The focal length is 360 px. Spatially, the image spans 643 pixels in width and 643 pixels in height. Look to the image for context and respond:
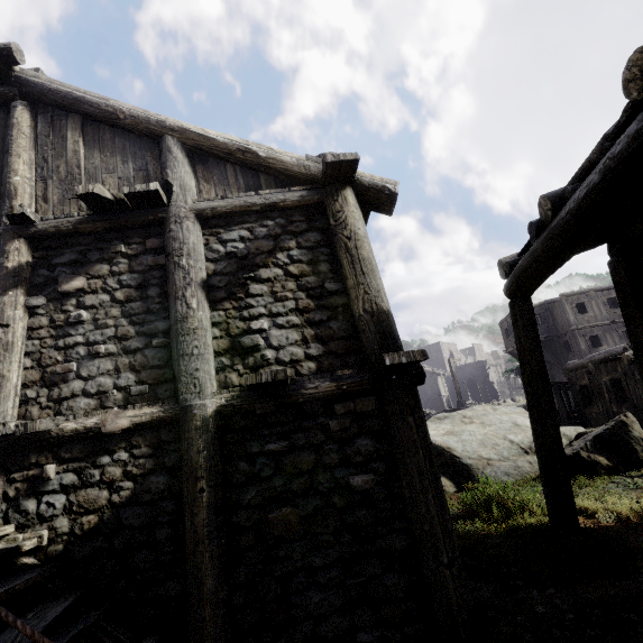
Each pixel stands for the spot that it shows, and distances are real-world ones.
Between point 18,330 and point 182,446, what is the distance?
107 inches

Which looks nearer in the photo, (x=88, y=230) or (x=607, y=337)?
(x=88, y=230)

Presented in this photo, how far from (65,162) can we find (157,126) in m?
1.54

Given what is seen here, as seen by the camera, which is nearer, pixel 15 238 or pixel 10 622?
pixel 10 622

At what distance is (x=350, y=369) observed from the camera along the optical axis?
4.57m

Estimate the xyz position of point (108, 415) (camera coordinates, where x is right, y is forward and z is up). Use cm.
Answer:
(-256, 424, -113)

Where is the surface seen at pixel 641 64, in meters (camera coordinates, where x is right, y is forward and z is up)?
(2.82, 3.24, 2.27)

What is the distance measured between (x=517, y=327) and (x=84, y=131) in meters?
8.44

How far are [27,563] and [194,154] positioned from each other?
18.7ft

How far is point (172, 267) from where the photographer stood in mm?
4871

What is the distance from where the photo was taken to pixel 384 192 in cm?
544

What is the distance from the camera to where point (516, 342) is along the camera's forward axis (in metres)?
7.18

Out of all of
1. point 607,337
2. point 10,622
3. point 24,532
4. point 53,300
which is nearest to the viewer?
point 10,622

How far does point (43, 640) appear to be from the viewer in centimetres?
199

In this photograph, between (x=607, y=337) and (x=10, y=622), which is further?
(x=607, y=337)

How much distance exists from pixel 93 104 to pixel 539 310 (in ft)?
112

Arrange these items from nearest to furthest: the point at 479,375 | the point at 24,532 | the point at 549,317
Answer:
the point at 24,532, the point at 549,317, the point at 479,375

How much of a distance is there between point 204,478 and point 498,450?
411 inches

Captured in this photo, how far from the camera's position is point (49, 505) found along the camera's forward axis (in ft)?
13.1

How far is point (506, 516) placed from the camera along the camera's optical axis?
7603 millimetres

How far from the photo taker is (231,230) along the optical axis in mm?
5267

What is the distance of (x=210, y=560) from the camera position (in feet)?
12.3

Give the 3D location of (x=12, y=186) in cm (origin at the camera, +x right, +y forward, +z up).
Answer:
(-456, 517, 199)
